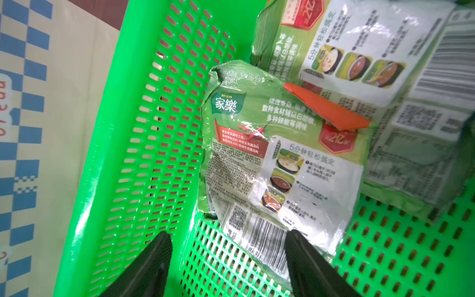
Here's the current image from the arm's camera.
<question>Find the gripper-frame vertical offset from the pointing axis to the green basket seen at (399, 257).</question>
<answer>2.6 centimeters down</answer>
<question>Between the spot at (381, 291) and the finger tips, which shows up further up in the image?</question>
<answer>the finger tips</answer>
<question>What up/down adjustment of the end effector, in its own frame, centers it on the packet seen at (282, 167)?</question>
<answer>2.8 centimeters up</answer>
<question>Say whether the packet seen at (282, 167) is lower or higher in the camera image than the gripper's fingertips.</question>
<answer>higher</answer>
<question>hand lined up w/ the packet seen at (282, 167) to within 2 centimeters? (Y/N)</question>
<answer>N</answer>
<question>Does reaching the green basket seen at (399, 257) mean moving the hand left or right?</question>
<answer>right</answer>
